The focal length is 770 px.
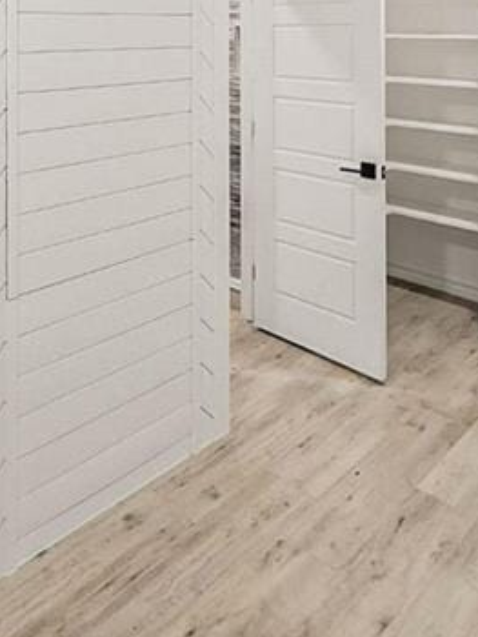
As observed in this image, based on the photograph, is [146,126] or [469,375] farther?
[469,375]

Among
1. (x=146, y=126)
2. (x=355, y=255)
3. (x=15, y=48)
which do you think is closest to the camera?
(x=15, y=48)

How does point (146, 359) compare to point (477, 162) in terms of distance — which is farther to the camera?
point (477, 162)

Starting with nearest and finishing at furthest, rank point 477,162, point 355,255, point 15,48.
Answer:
point 15,48
point 355,255
point 477,162

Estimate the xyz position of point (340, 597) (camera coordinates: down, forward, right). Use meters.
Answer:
(0.79, 2.41, 0.29)

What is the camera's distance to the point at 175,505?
2.80m

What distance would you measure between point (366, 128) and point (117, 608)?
2.32 meters

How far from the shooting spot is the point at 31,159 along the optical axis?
88.3 inches

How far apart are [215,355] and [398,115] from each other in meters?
2.70

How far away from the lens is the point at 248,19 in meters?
3.97

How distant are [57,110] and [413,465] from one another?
188 centimetres

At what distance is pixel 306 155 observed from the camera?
3.87 meters

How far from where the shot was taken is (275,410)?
3486mm

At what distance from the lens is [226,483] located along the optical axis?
2935 millimetres

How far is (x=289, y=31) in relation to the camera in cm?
379

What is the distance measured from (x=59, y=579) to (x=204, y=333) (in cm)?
102

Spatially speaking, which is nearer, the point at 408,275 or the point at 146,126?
the point at 146,126

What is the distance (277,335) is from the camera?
4268 millimetres

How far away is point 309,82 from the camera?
12.4ft

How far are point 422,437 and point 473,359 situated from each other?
946 mm

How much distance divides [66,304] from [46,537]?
2.47 ft

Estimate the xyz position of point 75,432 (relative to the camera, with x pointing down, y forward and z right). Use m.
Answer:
(0.37, 2.58, -0.54)

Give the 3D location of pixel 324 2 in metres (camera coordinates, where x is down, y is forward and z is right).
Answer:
(-1.51, 3.60, 0.41)
